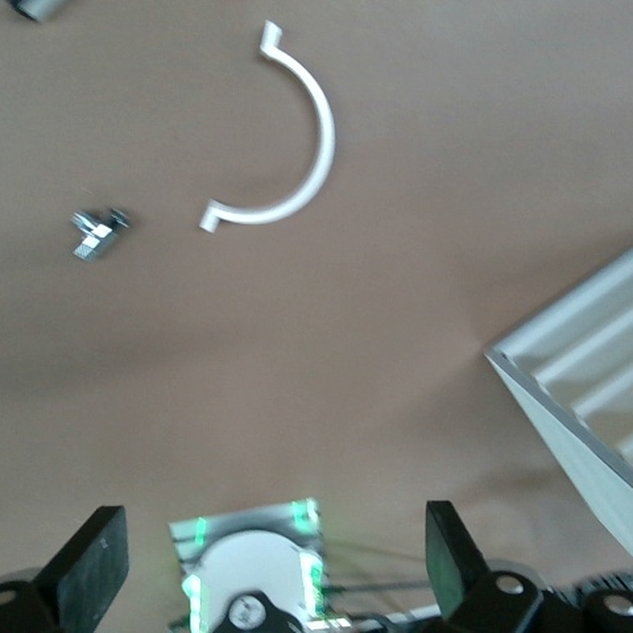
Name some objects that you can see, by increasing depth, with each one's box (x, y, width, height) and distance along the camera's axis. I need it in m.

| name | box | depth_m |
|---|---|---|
| silver metal fitting | [71, 208, 58, 53] | 0.488 |
| white curved plastic part | [199, 21, 136, 211] | 0.500 |

